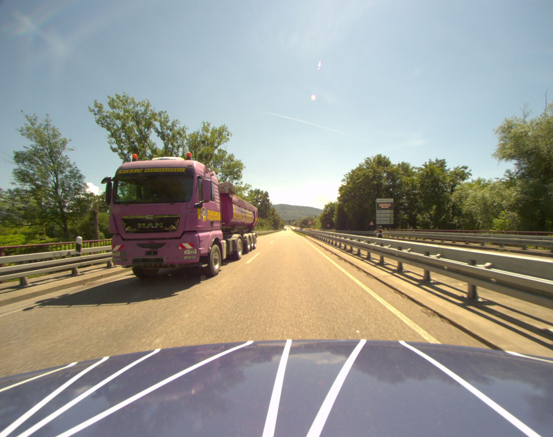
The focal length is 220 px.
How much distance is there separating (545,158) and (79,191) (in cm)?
6987

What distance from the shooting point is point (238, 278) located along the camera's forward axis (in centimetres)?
737

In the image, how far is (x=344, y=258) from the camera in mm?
10609

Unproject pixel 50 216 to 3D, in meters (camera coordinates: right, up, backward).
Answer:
(-39.20, 0.23, -40.77)

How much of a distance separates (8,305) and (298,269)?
7431mm

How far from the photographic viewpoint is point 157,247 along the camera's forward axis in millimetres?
6058

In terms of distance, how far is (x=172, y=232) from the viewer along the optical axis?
6.04m

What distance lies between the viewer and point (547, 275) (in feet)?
22.7

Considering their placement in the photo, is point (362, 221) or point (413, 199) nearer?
point (413, 199)

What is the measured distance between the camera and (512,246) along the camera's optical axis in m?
12.1

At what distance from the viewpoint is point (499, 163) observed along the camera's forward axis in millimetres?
28480

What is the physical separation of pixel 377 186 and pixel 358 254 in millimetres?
31883

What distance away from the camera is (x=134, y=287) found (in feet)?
22.3

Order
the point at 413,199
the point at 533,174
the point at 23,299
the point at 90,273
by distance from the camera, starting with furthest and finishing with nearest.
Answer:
1. the point at 413,199
2. the point at 533,174
3. the point at 90,273
4. the point at 23,299

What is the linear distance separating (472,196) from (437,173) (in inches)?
249

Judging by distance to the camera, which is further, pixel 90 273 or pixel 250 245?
pixel 250 245

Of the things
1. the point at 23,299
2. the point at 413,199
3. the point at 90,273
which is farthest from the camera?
the point at 413,199

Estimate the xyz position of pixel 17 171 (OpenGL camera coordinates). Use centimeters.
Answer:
(-4325, 777, -4007)

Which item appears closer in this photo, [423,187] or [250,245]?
[250,245]

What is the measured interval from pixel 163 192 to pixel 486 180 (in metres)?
54.4

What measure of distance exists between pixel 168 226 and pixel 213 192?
6.82ft

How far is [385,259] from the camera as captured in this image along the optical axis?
6.76m

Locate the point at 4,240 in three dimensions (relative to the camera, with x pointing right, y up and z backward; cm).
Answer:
(-6429, -553, -5598)
